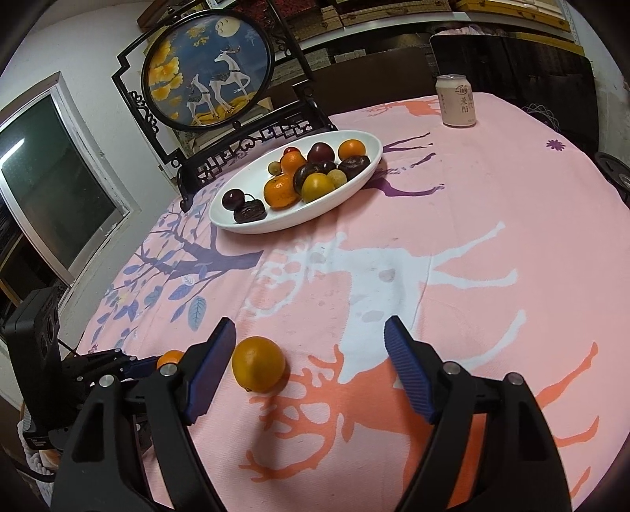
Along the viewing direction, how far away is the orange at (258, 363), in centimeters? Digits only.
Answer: 13.7
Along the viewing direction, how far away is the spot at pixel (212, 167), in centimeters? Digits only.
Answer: 52.5
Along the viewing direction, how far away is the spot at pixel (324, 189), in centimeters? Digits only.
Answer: 23.9
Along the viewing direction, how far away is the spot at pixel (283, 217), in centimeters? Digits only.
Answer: 22.4
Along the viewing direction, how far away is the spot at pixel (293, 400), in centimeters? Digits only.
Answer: 13.7
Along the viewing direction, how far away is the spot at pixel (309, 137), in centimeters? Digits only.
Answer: 39.7
